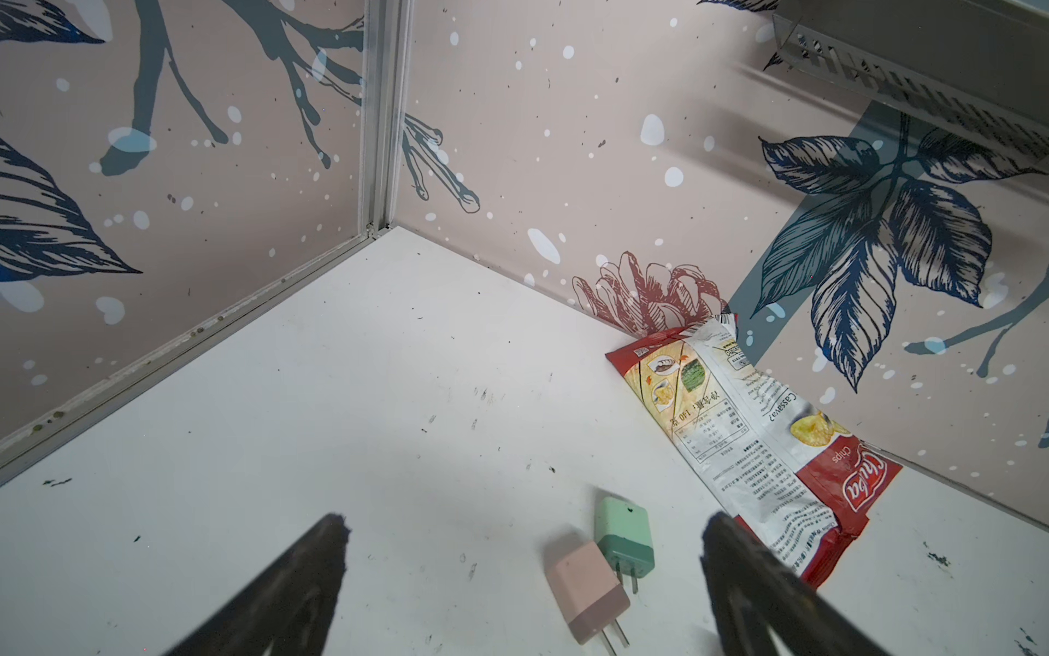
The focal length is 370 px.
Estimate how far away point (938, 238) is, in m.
0.434
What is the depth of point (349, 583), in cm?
24.2
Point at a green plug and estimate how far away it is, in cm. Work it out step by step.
Location: (620, 520)
Opposite edges: (600, 549), (651, 540)
Size in pixels = √((651 − 600)² + (549 − 540)²) = 52 px
Real size ≈ 4.3 cm
Depth = focal length × real size / size in pixels = 370 × 4.3 / 52 = 30.6 cm
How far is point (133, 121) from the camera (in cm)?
28.0
